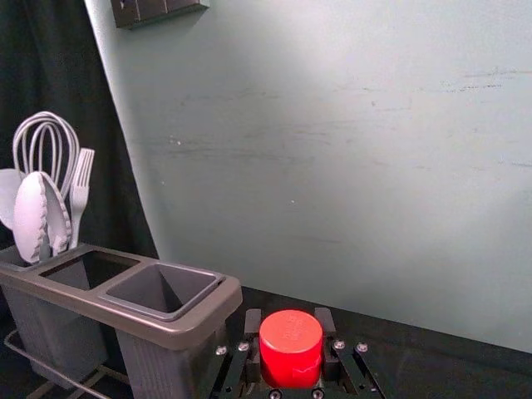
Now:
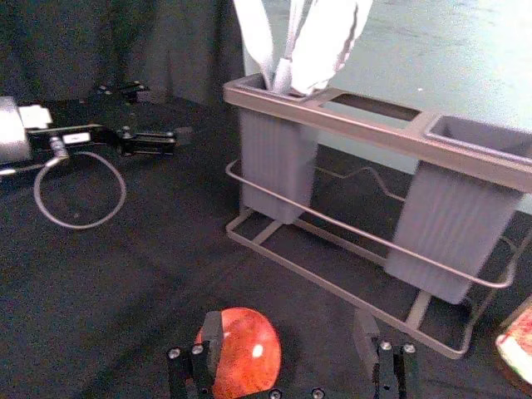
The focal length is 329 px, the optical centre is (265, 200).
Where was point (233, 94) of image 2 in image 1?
out of view
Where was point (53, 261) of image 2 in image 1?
out of view
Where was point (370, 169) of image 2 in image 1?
hidden
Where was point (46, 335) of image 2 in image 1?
out of view
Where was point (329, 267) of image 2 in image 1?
out of view
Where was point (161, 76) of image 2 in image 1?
hidden
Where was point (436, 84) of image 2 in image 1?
[304, 194]
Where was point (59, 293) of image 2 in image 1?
out of view
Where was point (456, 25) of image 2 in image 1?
[302, 146]
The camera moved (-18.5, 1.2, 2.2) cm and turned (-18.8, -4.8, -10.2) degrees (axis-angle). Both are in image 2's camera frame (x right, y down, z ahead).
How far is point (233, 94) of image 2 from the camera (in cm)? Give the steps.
Match in image 1: out of view, so can't triangulate
Estimated depth ≈ 26.5 cm
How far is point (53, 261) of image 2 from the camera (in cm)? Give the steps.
Match in image 1: out of view, so can't triangulate
Estimated depth ≈ 32.3 cm
